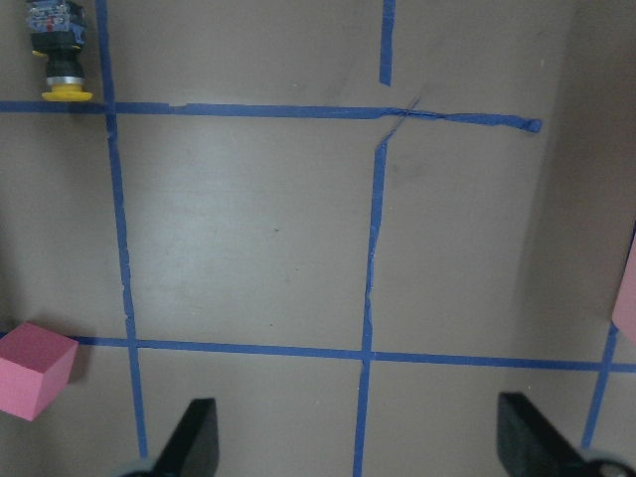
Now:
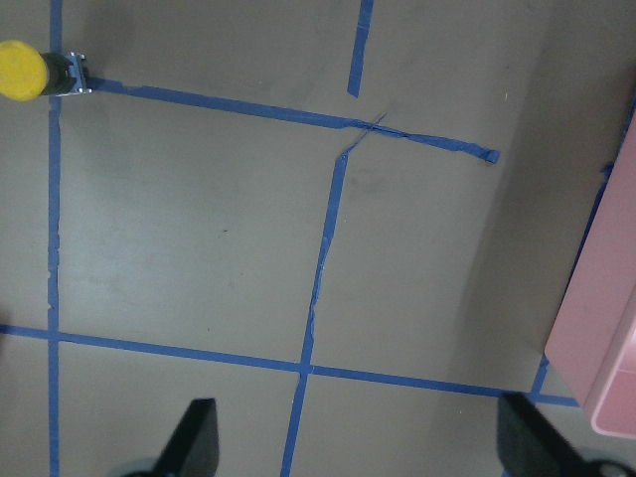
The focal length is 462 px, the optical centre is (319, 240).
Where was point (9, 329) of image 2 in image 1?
[94, 340]
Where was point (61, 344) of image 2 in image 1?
[139, 350]
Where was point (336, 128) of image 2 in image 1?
[372, 119]
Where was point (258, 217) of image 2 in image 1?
[307, 213]
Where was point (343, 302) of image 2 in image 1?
[397, 288]
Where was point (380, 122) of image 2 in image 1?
[415, 107]
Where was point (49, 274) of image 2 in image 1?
[123, 287]
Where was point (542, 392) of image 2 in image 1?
[614, 360]
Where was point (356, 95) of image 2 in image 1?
[388, 84]
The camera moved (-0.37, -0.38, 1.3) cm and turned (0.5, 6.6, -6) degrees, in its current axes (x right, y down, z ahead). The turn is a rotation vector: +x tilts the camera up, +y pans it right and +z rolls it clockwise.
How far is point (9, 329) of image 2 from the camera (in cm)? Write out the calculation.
Same point in image 1: (94, 340)
Lens distortion: small
Without the rotation = (94, 340) rotated by (-0.5, -6.6, 6) degrees = (13, 323)
Shift in y = 323 - 329 = -6 px, too small to triangulate
Depth ≈ 43.4 cm
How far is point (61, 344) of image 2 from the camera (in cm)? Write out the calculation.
Same point in image 1: (139, 350)
Lens distortion: small
Without the rotation = (139, 350) rotated by (-0.5, -6.6, 6) degrees = (63, 337)
Shift in y = 337 - 344 = -7 px, too small to triangulate
Depth ≈ 43.9 cm
